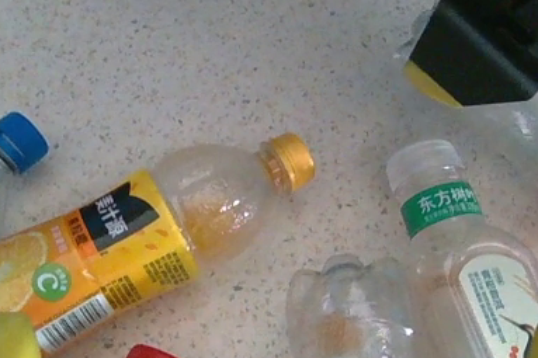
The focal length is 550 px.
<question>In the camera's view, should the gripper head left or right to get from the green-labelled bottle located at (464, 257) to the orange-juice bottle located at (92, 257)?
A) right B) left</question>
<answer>B)</answer>
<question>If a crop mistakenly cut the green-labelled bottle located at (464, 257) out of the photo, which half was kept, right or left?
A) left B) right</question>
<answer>A)</answer>
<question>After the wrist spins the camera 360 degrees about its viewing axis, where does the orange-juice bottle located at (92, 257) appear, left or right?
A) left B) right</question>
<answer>A)</answer>
